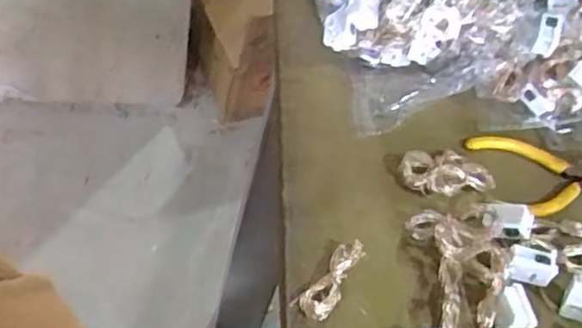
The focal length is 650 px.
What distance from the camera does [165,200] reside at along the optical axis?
1.192m

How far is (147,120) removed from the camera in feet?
4.240

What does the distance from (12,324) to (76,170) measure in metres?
1.002

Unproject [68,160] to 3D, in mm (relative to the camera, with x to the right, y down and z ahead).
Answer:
(-420, -8, 1201)

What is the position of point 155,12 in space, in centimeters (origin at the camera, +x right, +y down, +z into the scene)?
(-23.5, -26.3, 112.3)

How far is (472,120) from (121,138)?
2.921 feet

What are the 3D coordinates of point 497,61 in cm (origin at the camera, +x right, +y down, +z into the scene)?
(14.0, -7.0, 46.6)

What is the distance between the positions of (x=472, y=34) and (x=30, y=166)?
961 mm

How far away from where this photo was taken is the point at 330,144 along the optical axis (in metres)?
0.441

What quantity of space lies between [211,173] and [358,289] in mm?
991

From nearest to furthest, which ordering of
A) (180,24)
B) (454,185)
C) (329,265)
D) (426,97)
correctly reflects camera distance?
(329,265) < (454,185) < (426,97) < (180,24)

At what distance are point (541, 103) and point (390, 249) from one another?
0.157m

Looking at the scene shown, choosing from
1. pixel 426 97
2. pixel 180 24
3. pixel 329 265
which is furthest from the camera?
pixel 180 24

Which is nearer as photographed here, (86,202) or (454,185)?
(454,185)

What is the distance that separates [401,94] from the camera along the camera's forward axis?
46.3 cm

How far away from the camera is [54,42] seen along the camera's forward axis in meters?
1.142

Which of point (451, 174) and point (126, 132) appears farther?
point (126, 132)

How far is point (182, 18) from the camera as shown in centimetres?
114.1

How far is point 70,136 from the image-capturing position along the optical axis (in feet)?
4.038

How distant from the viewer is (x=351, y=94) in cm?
46.5

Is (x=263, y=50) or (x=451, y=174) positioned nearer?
(x=451, y=174)

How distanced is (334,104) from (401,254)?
0.118 m

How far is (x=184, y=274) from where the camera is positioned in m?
1.170
